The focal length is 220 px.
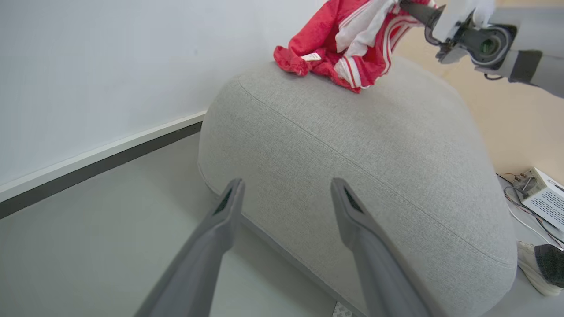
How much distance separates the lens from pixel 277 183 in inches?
13.21

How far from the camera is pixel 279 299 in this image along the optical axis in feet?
1.45

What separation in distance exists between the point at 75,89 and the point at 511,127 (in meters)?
1.80

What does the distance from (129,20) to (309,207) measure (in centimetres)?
44.5

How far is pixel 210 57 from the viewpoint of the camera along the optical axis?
22.14 inches

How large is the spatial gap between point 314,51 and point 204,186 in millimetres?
412

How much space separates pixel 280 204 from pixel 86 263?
14.44 inches

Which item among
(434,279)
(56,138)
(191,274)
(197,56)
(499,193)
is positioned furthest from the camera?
(197,56)

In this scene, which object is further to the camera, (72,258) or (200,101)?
(200,101)

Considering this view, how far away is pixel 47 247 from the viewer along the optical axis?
363mm

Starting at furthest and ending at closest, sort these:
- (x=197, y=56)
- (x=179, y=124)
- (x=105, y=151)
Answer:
(x=179, y=124), (x=197, y=56), (x=105, y=151)

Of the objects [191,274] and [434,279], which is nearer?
[191,274]

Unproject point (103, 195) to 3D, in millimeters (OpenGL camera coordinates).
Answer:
(-394, -60, -462)

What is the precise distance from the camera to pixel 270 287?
1.473 ft

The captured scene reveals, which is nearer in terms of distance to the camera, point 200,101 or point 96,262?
point 96,262

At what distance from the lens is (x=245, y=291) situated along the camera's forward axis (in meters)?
0.43

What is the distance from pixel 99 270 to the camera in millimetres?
370

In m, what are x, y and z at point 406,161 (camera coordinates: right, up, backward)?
(0.178, 0.009, -0.305)

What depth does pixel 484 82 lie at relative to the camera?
3.614 feet

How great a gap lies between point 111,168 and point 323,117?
51.8 centimetres

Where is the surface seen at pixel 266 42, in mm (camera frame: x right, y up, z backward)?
(-52, 418, -707)

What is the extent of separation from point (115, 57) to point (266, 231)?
42.5cm

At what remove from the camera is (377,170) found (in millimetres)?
292
